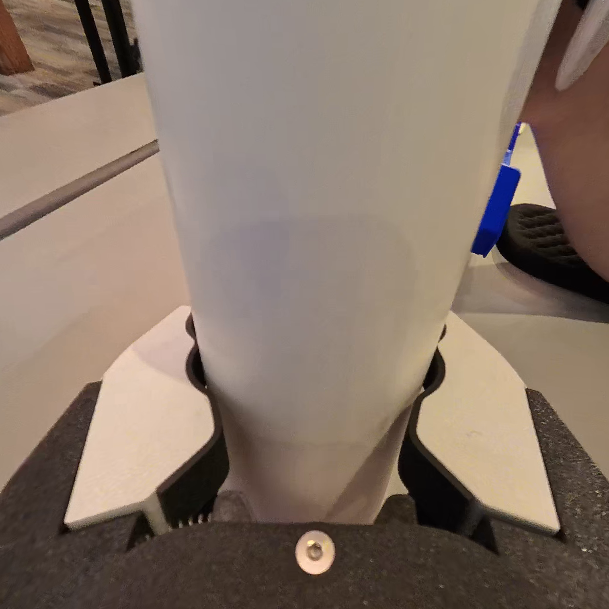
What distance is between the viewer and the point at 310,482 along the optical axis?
93 millimetres

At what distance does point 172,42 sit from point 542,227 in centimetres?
40.7

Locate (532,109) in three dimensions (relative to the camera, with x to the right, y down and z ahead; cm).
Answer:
(14.7, -12.4, 20.9)

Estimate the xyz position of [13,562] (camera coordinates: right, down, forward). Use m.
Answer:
(-0.045, 0.041, 0.050)

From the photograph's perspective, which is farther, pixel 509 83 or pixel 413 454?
pixel 413 454

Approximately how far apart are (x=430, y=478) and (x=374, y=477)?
42 mm

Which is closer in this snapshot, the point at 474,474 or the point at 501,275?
the point at 474,474

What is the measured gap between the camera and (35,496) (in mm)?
59

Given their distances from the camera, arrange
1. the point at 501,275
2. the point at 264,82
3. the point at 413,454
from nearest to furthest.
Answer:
1. the point at 264,82
2. the point at 413,454
3. the point at 501,275

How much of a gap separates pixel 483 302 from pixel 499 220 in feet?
0.232

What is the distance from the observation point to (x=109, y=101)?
465 millimetres

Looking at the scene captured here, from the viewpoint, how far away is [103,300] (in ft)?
0.778

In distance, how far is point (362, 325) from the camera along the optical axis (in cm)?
6.2

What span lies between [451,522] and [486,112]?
0.240 feet

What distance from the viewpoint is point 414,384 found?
3.29 inches

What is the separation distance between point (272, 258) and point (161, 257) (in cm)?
24.5

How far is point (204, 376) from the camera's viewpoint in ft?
0.316

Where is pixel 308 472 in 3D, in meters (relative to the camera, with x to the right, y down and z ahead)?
(0.001, 0.048, 0.089)

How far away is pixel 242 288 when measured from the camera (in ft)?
0.201

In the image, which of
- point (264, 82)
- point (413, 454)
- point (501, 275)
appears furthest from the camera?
point (501, 275)

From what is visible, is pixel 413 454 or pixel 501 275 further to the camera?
pixel 501 275

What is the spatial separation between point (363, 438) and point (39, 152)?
17.25 inches

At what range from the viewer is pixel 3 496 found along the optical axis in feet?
0.196
